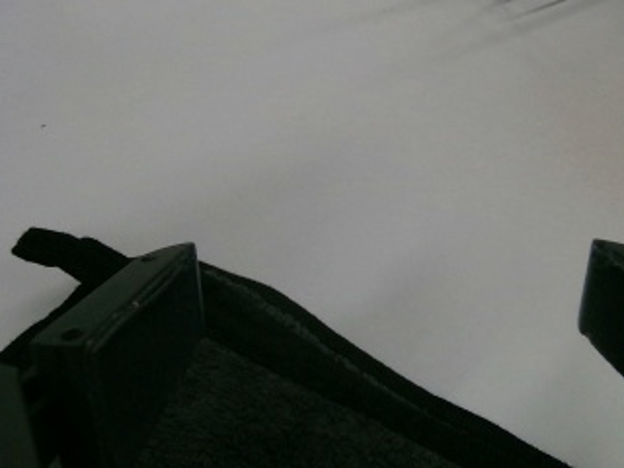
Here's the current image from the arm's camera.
depth from camera for the spot at pixel column 92, row 125
[centimetres] Return JSON.
Answer: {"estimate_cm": 20.3}
Which is nearer in depth, the spot at pixel column 420, row 231 or the spot at pixel column 332, row 429? Return JSON.
Answer: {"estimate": "spot at pixel column 332, row 429"}
What's the range from the camera to the spot at pixel column 387, row 312 (centimetres)? Return JSON.
Answer: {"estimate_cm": 15.1}
Tell me the distance between the camera and the spot at pixel column 500, row 369. [centimetres] Return JSON.
Answer: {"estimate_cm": 14.0}
Depth to the spot at pixel column 312, row 117, please. [centimetres] Return JSON.
Answer: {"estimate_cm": 21.5}
